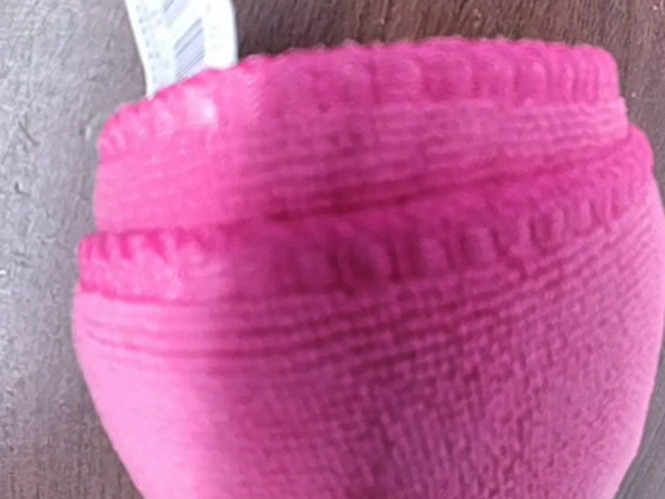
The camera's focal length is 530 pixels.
the spot at pixel (45, 371) distance to camera = 81 millimeters.
distance between the spot at pixel (492, 16) and the spot at pixel (45, 371) = 99 millimeters.
which nearer the spot at pixel (639, 243) or the spot at pixel (263, 25) = The spot at pixel (639, 243).
the spot at pixel (75, 354) distance from lens = 81 millimeters.
measured distance the spot at pixel (562, 37) to the spot at pixel (639, 243) = 49 millimeters.
